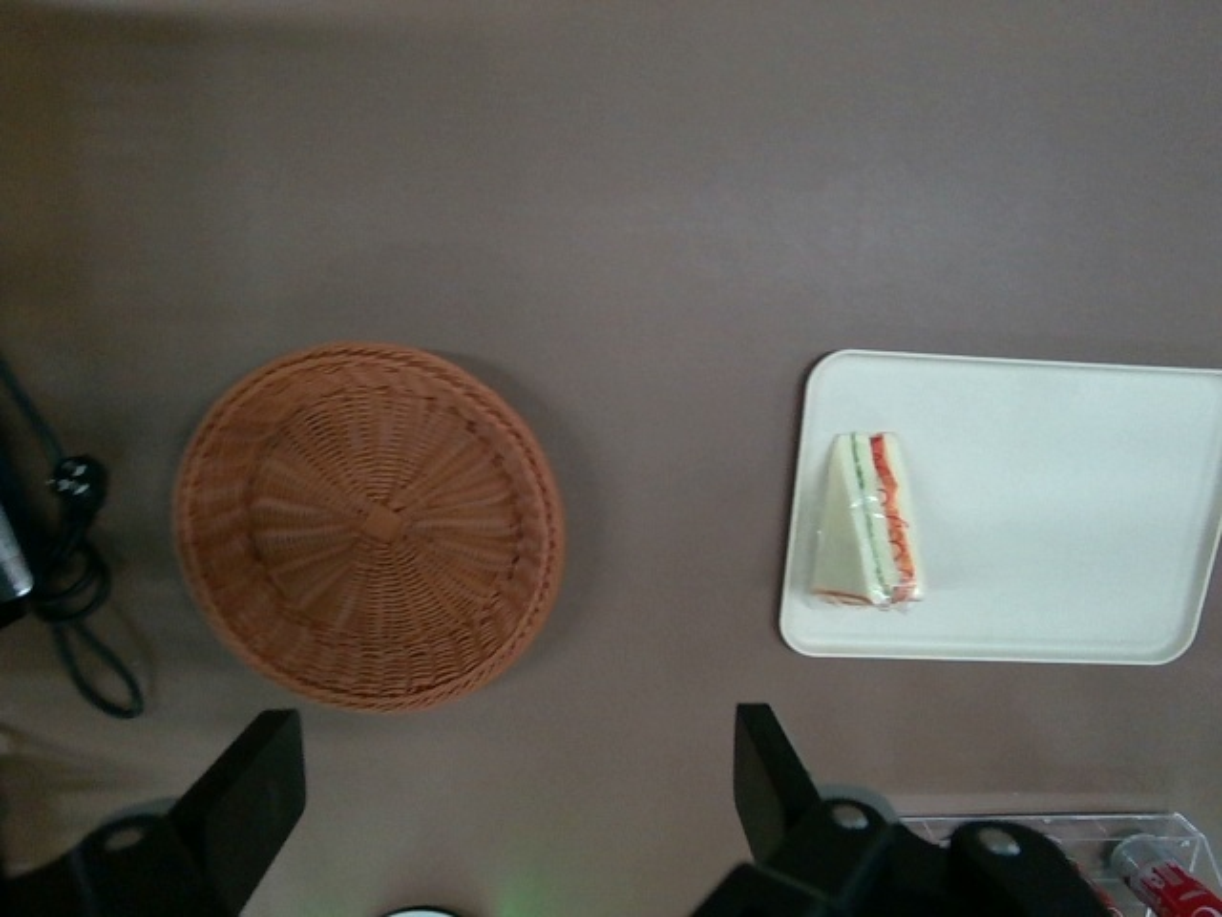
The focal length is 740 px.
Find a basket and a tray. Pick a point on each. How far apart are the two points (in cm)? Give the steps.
Basket: pixel (371, 526), depth ~ 59.5 cm
Tray: pixel (1072, 572), depth ~ 64.5 cm
Gap across the image ~ 59.8 cm
Depth gap = 64.5 - 59.5 = 5.0 cm
Distance = sqrt(gap across the image**2 + depth gap**2) = sqrt(59.8**2 + 5.0**2) = 60.0 cm
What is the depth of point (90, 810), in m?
0.666
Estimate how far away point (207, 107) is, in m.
0.535
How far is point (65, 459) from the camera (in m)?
0.570
